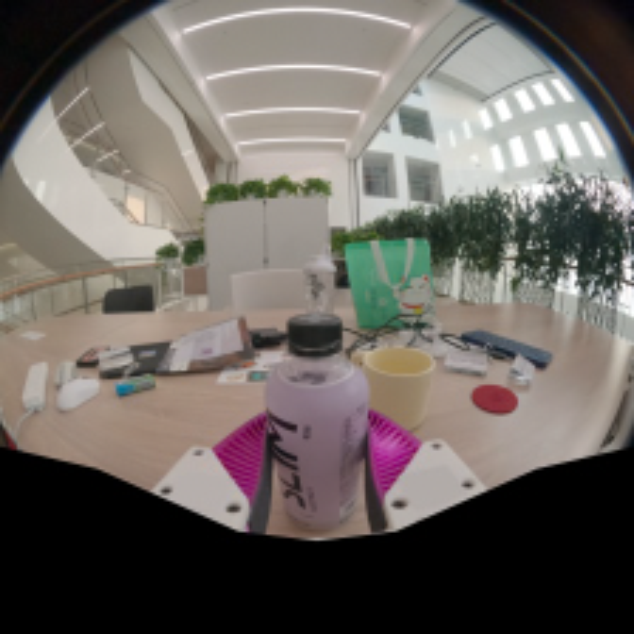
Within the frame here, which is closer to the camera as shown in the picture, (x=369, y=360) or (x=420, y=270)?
(x=369, y=360)

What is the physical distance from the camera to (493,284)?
8.457ft

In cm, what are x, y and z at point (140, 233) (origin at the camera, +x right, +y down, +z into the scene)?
(-349.5, -160.8, 368.5)

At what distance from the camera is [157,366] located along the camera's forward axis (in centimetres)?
42.9

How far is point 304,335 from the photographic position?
10.5 centimetres

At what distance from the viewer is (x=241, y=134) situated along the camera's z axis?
5772mm

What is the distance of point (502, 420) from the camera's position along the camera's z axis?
247mm

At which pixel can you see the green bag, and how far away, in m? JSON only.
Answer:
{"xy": [386, 275], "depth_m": 0.666}

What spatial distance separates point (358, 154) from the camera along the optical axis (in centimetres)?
639.9

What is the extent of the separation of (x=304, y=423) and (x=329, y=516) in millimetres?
93

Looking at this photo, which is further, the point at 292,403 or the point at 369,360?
the point at 369,360

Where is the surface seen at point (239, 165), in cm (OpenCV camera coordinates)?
(-263.7, -498.3, 680.2)

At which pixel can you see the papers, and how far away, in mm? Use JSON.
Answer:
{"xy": [205, 346], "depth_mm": 526}

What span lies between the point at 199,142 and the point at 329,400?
8.099m

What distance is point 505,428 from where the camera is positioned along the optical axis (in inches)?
8.99

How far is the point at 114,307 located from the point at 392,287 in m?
1.686

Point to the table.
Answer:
[539, 425]

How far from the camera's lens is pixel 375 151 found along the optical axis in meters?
6.064

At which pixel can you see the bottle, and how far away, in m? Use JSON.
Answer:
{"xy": [315, 425], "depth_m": 0.100}

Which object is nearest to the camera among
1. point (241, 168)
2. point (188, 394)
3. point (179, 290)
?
point (188, 394)

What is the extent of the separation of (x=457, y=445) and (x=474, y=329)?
0.574m
